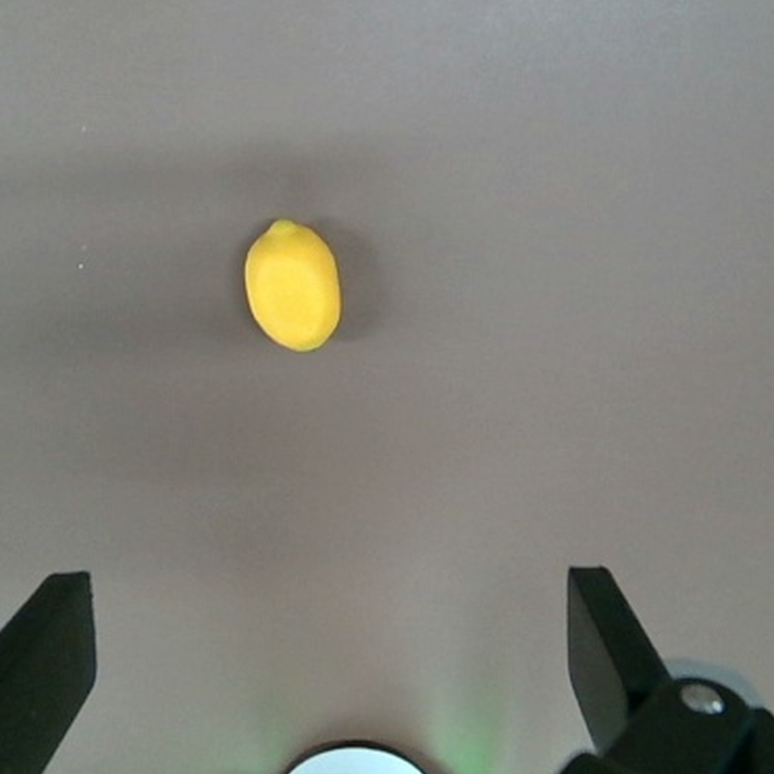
remaining stroke from the fingertips to the lemon @ (x=292, y=286) (centimetres) ... 36.4
the lemon @ (x=292, y=286) offset left or right of the fingertips (centimetres; count left as positive) ... +4.5
Image-frame vertical shift to point the jaws at the lemon @ (x=292, y=286) ... up
